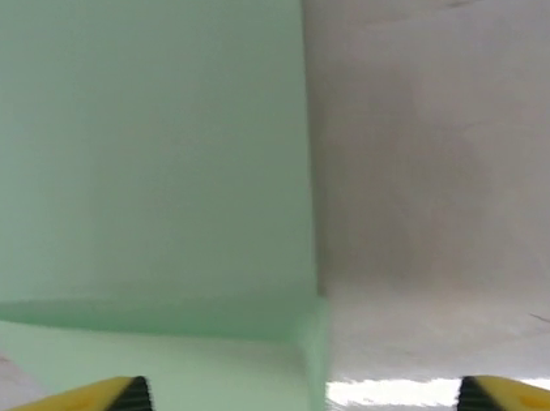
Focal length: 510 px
1. Are the gripper fingertips closer than 33 mm to the point at (123, 142)?
Nope.
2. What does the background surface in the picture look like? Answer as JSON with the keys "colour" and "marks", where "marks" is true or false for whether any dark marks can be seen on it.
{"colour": "pale grey-beige", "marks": true}
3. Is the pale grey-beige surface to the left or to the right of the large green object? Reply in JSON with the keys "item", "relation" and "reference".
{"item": "pale grey-beige surface", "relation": "to the right of", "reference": "large green object"}
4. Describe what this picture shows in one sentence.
A blurry close-up shows a large, smooth light green object with a raised edge on a pale grey-beige surface, with yellow and black gripper fingertips at the bottom corners.
